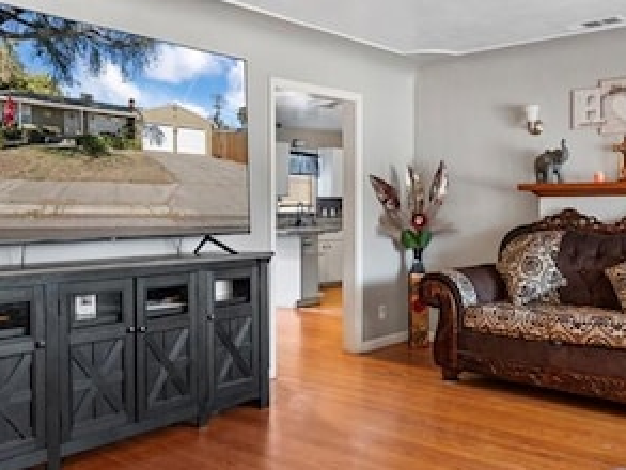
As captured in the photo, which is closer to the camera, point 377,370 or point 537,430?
point 537,430

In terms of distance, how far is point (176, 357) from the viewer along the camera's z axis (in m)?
3.28

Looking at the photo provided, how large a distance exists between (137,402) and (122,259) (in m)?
0.69

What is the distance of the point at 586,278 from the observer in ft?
14.1

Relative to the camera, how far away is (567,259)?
14.5ft

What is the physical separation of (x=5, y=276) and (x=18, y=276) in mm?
49

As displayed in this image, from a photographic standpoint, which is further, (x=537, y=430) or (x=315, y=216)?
(x=315, y=216)

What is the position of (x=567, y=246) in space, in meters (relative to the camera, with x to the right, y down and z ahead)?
(1.76, 0.08, 4.46)

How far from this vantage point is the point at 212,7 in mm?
3984

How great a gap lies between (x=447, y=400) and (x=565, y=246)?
1.43 m

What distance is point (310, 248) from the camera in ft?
25.4

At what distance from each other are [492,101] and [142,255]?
3112mm

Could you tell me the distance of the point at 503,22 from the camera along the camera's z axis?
165 inches

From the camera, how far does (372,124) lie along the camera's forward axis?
536cm

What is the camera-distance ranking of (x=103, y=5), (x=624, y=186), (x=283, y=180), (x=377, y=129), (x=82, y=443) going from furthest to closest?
1. (x=283, y=180)
2. (x=377, y=129)
3. (x=624, y=186)
4. (x=103, y=5)
5. (x=82, y=443)

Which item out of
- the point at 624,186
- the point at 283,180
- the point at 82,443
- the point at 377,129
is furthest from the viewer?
the point at 283,180

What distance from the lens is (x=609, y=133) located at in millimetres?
4607

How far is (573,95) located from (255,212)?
249cm

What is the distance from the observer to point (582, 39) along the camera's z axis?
15.4 ft

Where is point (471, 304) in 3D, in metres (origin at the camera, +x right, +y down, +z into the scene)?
(1.04, 0.45, 4.22)

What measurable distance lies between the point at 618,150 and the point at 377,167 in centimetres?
184

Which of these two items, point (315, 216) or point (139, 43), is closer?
point (139, 43)

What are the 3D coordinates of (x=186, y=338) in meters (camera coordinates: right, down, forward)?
(-0.63, 0.53, 3.33)
